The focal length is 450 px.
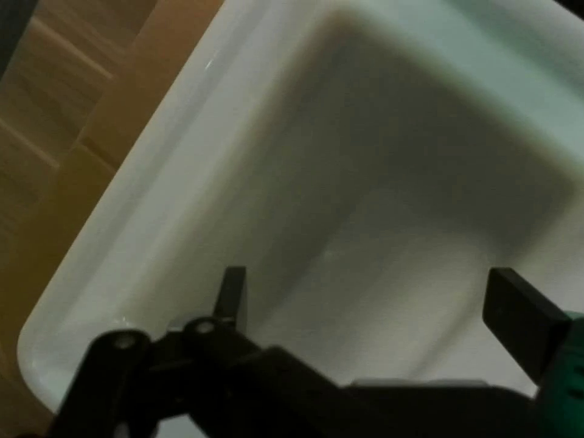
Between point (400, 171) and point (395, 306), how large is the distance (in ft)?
0.334

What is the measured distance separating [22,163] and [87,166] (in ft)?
1.397

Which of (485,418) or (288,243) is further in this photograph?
(288,243)

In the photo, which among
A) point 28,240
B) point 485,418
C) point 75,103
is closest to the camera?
point 485,418

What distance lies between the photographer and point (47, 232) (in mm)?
402

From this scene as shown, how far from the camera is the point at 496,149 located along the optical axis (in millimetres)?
313

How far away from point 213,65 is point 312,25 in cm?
10.3

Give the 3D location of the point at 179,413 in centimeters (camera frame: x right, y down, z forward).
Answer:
(-2.9, 5.0, 11.4)

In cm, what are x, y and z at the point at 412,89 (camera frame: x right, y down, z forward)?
(8.6, -9.3, 32.3)

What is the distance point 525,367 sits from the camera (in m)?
0.135

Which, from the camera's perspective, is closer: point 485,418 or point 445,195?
point 485,418

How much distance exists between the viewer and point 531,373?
134 mm

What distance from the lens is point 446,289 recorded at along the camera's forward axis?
0.332 m

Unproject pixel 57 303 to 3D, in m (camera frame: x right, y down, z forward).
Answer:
(-0.157, 0.057, 0.296)

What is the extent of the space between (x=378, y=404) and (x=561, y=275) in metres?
0.249

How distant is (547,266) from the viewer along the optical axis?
30.1cm

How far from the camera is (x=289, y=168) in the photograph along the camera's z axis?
0.347m

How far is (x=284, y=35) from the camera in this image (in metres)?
0.310

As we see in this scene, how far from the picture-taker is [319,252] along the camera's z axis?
0.349m

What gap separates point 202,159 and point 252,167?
0.134ft

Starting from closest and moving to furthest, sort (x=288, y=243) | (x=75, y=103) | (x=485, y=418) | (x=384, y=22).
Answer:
(x=485, y=418) → (x=384, y=22) → (x=288, y=243) → (x=75, y=103)

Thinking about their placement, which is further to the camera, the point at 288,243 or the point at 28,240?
the point at 28,240

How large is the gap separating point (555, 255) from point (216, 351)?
274mm
